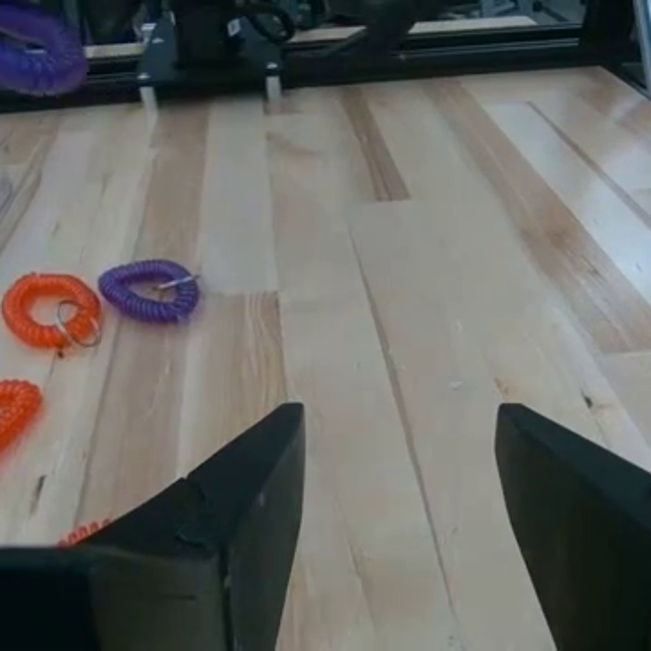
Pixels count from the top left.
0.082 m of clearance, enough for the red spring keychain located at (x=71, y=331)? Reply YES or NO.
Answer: YES.
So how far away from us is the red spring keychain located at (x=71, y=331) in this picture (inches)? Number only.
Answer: 10.8
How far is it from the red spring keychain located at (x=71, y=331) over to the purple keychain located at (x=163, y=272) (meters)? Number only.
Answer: 0.056
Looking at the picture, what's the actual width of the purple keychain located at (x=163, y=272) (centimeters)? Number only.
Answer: 5.0
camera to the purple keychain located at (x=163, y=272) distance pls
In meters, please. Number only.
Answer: 0.307
